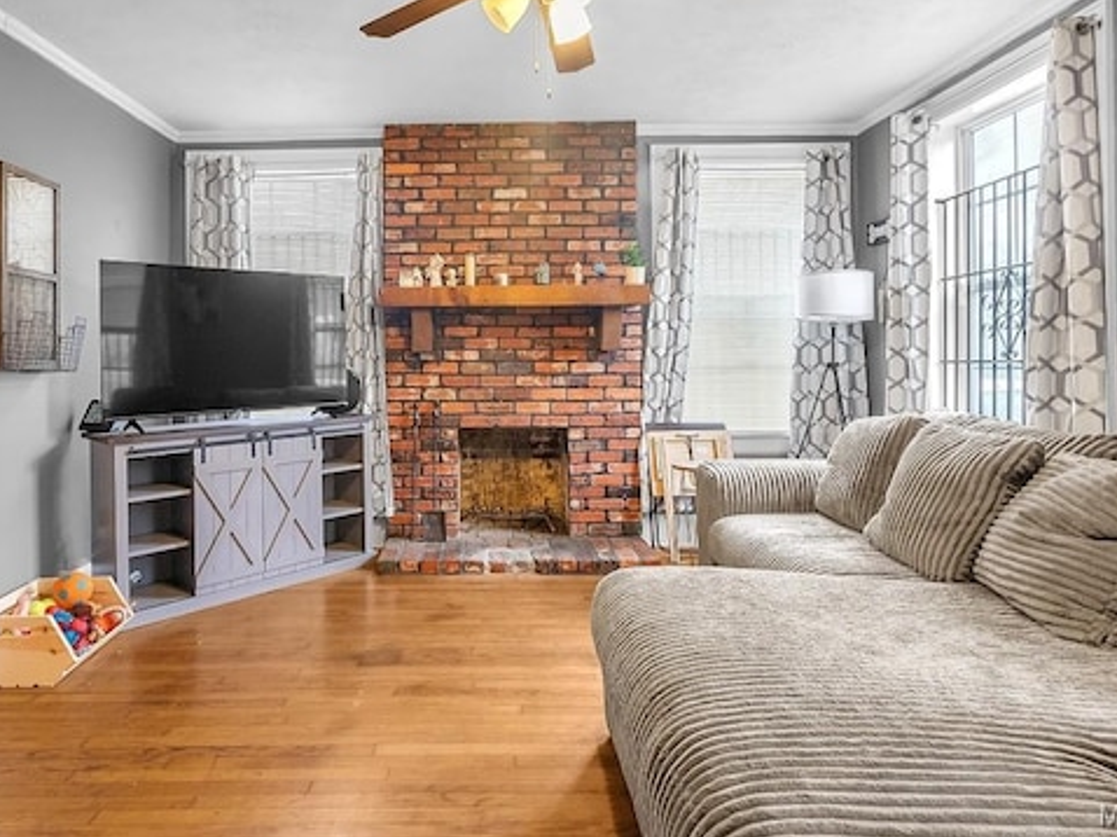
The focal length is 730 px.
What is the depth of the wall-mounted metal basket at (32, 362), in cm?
307.8
